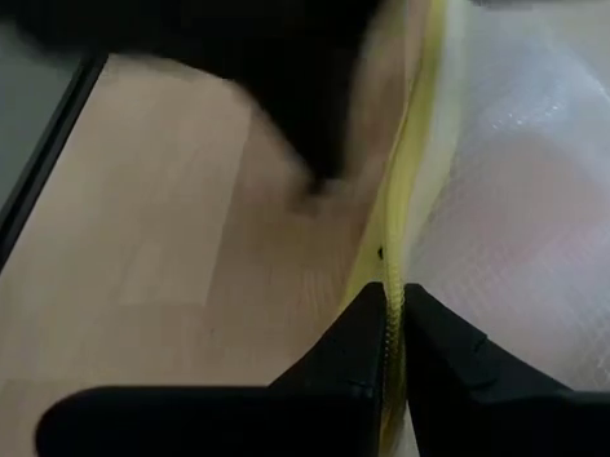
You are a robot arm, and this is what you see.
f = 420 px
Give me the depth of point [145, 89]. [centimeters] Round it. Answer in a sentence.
Point [145, 89] has a depth from the camera of 28cm.

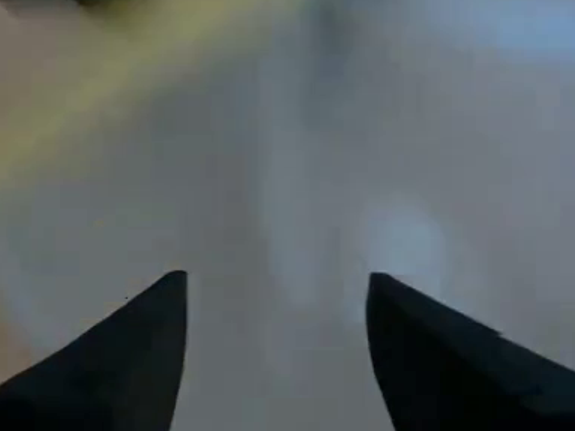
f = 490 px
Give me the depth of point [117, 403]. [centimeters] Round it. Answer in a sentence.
Point [117, 403] has a depth from the camera of 6cm.

